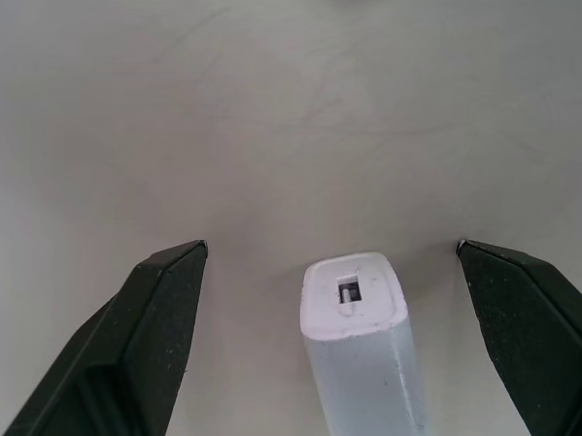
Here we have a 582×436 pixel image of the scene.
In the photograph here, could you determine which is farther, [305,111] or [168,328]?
[305,111]

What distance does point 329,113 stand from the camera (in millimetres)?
103

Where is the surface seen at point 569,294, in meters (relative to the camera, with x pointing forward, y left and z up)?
(0.068, -0.051, -0.014)

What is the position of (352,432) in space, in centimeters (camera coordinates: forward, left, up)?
(9.1, -1.5, -5.2)

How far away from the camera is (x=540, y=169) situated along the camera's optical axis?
0.339ft

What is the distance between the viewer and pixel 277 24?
0.096 metres

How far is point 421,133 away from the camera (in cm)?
10.3

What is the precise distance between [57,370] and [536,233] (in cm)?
11.9

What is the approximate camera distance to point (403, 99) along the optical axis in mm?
100

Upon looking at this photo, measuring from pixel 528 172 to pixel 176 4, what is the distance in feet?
0.336

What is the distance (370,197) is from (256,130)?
0.122ft

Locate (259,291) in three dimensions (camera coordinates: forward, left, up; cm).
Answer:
(11.7, 0.9, -2.3)

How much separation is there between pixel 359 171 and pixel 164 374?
70 mm

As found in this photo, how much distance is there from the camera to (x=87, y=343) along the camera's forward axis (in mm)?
61

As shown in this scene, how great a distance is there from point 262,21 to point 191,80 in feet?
0.078

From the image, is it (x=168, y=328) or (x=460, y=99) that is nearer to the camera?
(x=168, y=328)

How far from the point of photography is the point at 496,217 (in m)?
0.108

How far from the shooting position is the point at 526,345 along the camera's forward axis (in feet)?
0.241

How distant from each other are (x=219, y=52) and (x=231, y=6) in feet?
0.037

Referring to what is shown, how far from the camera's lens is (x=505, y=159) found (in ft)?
0.338
